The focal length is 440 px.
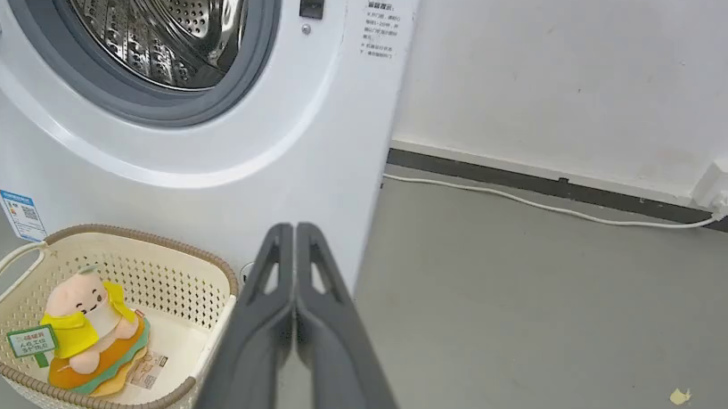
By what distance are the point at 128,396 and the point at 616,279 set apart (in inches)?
34.44

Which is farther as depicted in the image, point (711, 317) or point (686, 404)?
point (711, 317)

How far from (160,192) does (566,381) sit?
2.162 feet

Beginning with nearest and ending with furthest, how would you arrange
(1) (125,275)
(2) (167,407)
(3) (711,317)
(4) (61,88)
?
(2) (167,407) < (4) (61,88) < (1) (125,275) < (3) (711,317)

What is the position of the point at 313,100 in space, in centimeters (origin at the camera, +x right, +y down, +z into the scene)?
(-5.5, -11.0, 46.1)

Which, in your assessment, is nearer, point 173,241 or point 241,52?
point 241,52

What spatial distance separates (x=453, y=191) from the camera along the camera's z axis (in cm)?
106.1

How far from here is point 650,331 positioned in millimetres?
821

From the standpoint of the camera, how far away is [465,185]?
108.1 cm

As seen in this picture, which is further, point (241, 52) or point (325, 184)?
point (325, 184)

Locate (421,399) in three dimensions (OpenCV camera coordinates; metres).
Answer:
(0.080, 0.278, 0.643)

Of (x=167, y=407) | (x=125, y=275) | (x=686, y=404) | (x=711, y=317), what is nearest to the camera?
(x=167, y=407)

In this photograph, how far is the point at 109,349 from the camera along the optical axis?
0.517 m

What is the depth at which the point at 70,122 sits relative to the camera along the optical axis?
53.2cm

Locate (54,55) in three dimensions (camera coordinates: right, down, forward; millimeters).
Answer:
(-378, -186, 479)

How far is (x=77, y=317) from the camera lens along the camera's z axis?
1.565ft

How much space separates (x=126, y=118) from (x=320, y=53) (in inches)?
10.84

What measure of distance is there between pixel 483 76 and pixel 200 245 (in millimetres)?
670

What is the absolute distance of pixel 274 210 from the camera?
0.538 meters

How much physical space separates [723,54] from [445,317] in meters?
0.682

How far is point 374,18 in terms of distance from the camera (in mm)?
391

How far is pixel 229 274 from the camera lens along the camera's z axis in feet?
1.810

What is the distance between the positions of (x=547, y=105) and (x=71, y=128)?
881 millimetres
